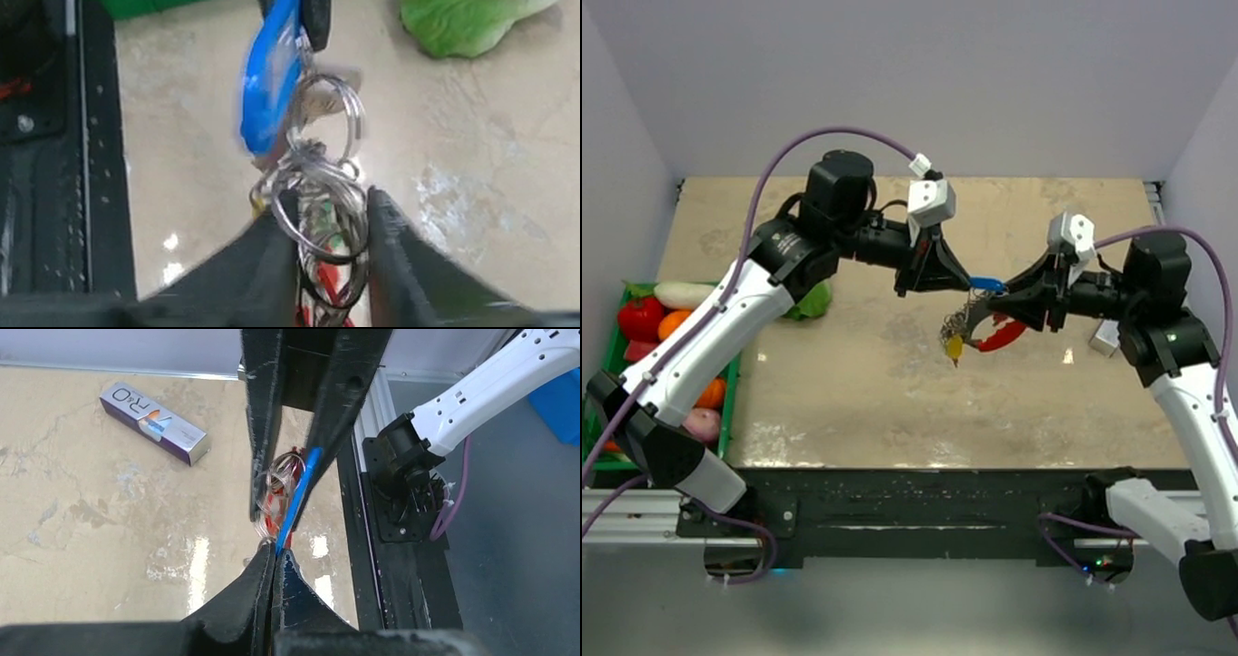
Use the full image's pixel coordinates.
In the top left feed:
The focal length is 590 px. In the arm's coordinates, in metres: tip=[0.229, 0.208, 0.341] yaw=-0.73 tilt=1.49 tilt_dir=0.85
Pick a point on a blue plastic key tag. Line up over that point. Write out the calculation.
Blue plastic key tag: at (270, 69)
Where the gripper would land: (331, 200)
Error right in the image ≈ -0.011 m
Error up in the image ≈ 0.001 m
Image right, in the arm's axes = (cos(yaw), sin(yaw)) = (cos(-0.73), sin(-0.73)) = (0.745, -0.667)
Image up, in the arm's axes = (-sin(yaw), cos(yaw)) = (0.667, 0.745)
Move = error right * image right + error up * image up = -0.011 * (0.745, -0.667) + 0.001 * (0.667, 0.745) = (-0.008, 0.008) m
Goal = tip + move = (0.229, 0.208) + (-0.008, 0.008) = (0.221, 0.216) m
Distance to move = sqrt((-0.008)^2 + 0.008^2) = 0.011 m
Lined up before the move (within 0.02 m)? 0.011 < 0.02, so yes
